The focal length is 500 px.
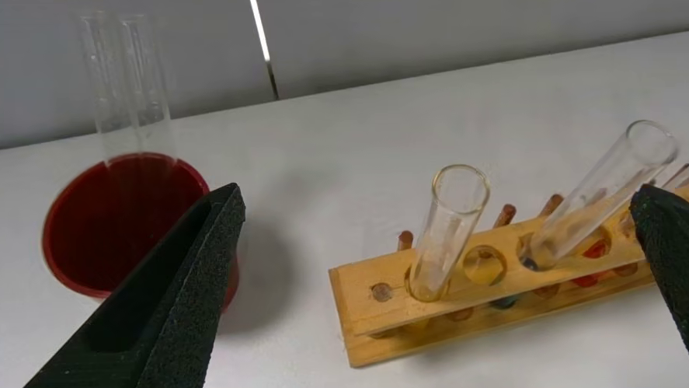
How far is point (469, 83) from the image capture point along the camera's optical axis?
1.377ft

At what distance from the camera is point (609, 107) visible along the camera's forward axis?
0.402 metres

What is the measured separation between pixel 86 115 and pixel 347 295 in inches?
10.84

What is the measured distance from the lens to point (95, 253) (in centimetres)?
28.8

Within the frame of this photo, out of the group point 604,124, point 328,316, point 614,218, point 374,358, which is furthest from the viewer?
point 604,124

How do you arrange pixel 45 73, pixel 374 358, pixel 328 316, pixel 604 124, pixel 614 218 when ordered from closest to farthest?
1. pixel 614 218
2. pixel 374 358
3. pixel 328 316
4. pixel 45 73
5. pixel 604 124

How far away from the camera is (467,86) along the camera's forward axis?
0.419m

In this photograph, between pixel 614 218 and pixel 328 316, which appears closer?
pixel 614 218

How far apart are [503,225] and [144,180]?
0.666 ft

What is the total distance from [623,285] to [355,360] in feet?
0.604

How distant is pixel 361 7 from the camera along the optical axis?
0.365 metres

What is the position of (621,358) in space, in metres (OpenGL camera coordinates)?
(0.179, -0.106, -0.303)

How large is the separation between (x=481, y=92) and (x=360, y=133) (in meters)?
0.109

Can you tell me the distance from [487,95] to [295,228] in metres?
0.195

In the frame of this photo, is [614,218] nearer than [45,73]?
Yes

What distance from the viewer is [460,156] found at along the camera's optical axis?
38.4 cm

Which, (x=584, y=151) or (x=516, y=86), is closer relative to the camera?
(x=584, y=151)

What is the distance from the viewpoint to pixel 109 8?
0.329m

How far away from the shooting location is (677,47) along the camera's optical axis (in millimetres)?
436

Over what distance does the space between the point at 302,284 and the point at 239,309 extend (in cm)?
4.3

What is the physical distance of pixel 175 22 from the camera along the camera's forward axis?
34.7cm

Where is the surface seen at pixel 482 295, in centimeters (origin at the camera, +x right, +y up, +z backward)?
(6.8, -5.0, -24.0)

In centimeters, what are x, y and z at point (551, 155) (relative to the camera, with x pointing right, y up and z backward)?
(16.3, 3.1, -38.1)
